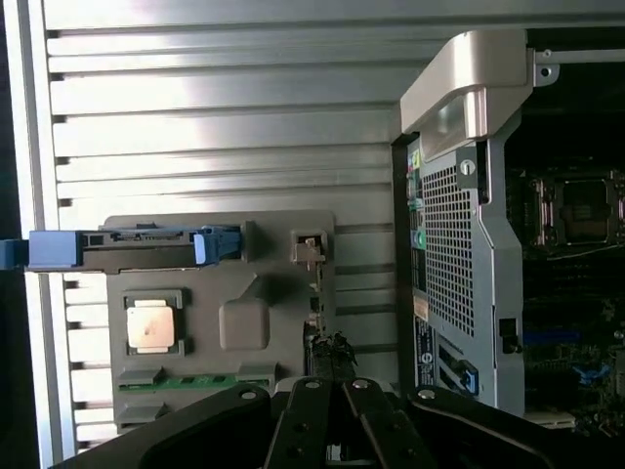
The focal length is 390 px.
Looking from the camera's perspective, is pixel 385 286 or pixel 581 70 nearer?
pixel 581 70

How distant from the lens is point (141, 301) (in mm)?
353

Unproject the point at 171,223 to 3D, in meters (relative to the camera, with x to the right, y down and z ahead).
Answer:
(-0.134, -0.015, 0.367)

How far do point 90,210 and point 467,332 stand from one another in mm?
350

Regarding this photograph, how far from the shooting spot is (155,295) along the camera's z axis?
356 millimetres

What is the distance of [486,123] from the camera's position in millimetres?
211

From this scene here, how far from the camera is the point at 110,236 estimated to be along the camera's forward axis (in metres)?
0.217

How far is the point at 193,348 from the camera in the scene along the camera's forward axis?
0.370 meters

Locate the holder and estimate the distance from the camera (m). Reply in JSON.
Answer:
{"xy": [244, 322], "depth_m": 0.231}

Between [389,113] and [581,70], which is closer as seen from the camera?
[581,70]

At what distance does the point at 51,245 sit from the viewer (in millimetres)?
211

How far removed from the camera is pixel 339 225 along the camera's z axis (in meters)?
0.376

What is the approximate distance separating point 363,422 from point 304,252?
0.166m

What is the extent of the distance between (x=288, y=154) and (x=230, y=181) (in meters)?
0.061

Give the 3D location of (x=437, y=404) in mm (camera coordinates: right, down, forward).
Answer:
(32, 42, 97)

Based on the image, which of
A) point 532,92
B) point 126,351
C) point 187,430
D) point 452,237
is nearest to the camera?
point 187,430

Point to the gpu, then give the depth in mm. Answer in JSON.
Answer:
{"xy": [314, 322], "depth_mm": 303}

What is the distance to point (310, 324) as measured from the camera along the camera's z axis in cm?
31.1

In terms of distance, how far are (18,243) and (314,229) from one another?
0.230 metres
